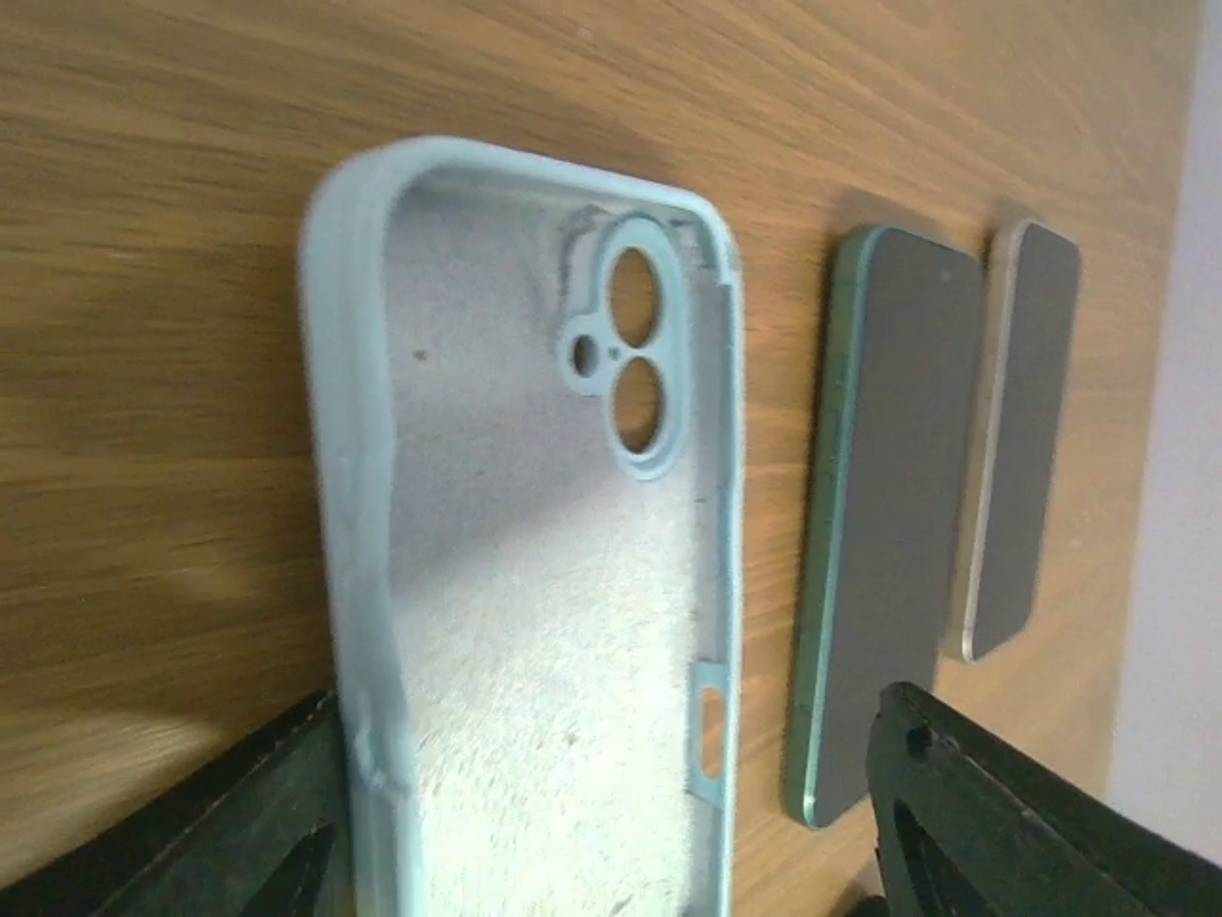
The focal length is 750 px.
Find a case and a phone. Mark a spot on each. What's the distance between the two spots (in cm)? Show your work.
Case: pixel (531, 574), depth ≈ 10.9 cm
Phone: pixel (1033, 258), depth ≈ 23.9 cm
Difference across the image ≈ 17.0 cm
Depth difference = 23.9 - 10.9 = 13.0 cm
Straight-line distance = √(difference across the image² + depth difference²) = √(17.0² + 13.0²) = 21.4 cm
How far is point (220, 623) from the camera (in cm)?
8.5
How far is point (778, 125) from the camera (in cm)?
14.9
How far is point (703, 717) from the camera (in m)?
0.148
